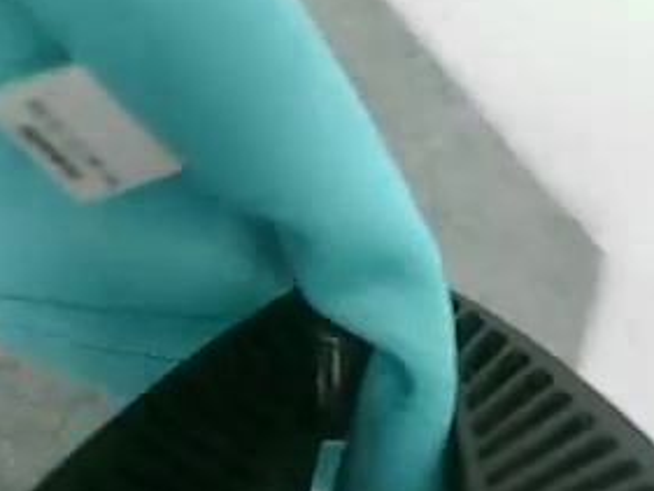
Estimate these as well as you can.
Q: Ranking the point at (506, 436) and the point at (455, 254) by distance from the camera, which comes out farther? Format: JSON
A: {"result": "point at (455, 254)"}
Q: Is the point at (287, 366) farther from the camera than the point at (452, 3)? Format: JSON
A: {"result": false}
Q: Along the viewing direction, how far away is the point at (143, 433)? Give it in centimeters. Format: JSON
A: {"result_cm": 10.6}
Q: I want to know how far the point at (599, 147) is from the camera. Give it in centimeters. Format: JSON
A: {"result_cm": 64.5}
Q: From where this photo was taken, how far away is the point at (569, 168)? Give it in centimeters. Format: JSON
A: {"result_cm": 66.5}
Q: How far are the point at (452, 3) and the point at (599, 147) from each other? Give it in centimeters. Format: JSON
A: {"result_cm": 14.0}
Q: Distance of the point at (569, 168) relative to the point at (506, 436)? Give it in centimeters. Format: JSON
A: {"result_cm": 57.9}
